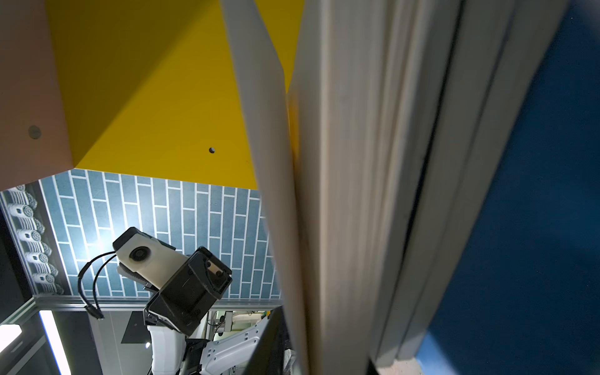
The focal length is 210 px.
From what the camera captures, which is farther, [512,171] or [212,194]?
[212,194]

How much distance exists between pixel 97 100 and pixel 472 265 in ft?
0.97

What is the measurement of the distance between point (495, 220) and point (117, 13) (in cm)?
28.7

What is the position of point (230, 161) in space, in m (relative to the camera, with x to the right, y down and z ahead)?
(-0.082, -0.035, 0.233)

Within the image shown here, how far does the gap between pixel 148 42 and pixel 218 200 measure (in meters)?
0.54

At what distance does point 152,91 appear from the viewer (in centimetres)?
20.0

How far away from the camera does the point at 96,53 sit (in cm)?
18.4

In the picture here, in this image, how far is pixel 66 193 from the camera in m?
0.61

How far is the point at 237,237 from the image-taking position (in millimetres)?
749

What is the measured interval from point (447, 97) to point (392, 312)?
2.77 inches

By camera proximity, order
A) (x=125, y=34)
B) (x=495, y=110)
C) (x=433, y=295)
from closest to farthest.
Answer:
(x=495, y=110) → (x=433, y=295) → (x=125, y=34)

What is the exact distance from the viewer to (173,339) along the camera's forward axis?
418mm

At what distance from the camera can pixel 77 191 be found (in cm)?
61.1

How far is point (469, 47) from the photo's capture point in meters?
0.06

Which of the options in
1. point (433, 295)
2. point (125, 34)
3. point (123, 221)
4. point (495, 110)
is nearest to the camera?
point (495, 110)

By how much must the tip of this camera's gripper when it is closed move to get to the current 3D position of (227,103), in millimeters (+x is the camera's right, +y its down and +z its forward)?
(-77, -138, 119)

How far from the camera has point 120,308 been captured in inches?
29.64

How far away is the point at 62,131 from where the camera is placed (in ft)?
0.64

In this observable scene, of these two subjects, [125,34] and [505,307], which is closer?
[505,307]

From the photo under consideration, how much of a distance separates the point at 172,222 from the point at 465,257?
0.79 metres

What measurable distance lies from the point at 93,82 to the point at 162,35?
0.07m

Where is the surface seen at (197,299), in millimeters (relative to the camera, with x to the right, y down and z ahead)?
(-141, 127, 278)

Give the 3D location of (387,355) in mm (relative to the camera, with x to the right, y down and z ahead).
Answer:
(35, 63, 89)

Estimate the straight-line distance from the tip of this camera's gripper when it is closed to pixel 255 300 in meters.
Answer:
0.87

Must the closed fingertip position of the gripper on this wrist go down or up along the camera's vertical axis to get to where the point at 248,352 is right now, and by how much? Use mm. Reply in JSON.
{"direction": "down", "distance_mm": 280}

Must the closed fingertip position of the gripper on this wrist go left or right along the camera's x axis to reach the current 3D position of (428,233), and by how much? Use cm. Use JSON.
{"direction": "right", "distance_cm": 4.2}
